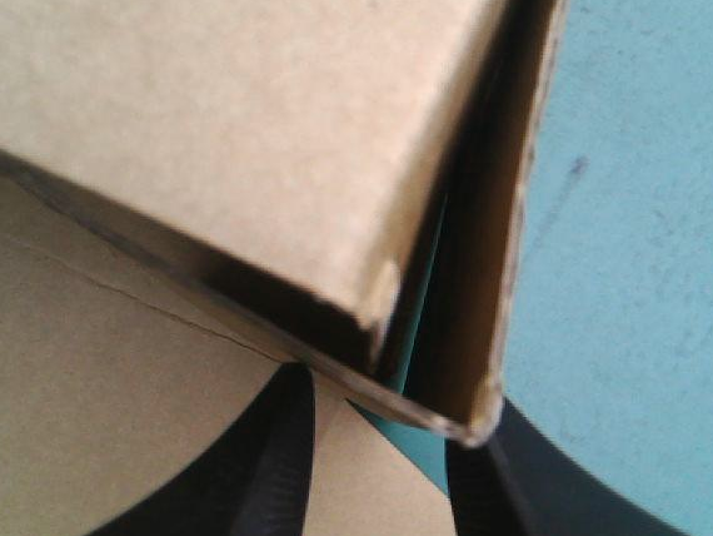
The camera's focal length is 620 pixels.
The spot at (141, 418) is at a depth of 24.3 cm.
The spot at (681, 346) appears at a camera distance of 25.6 cm.
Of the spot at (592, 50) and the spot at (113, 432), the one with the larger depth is the spot at (592, 50).
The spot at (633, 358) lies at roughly 25.5 cm from the camera.
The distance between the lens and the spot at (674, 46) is 28.0 cm.
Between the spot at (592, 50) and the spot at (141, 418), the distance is 25.0 cm.
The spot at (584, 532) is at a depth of 6.7 cm.
